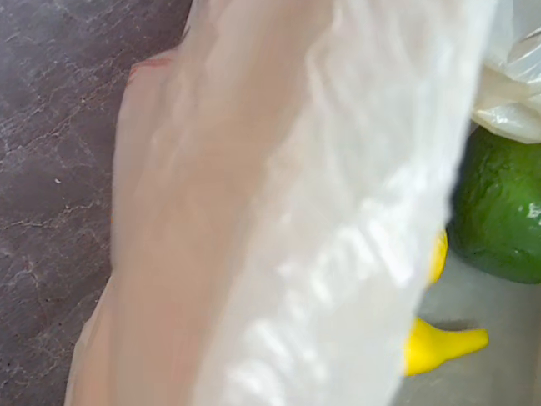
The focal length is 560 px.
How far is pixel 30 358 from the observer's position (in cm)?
25.5

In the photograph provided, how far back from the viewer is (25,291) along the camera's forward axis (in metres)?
0.270

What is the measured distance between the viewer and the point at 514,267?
0.910ft

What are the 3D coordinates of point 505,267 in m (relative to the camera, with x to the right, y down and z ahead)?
(0.100, 0.029, 0.280)

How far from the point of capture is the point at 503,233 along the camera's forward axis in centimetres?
27.0

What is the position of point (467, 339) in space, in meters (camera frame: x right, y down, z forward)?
(0.085, 0.059, 0.277)

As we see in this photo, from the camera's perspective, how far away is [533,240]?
266 millimetres

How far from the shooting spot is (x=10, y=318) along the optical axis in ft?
0.861

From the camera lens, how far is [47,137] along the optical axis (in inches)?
12.42

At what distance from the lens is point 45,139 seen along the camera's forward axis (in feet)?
1.031

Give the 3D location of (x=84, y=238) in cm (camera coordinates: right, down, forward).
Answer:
(-10.1, 1.8, 29.1)

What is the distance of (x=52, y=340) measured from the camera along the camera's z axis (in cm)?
26.2
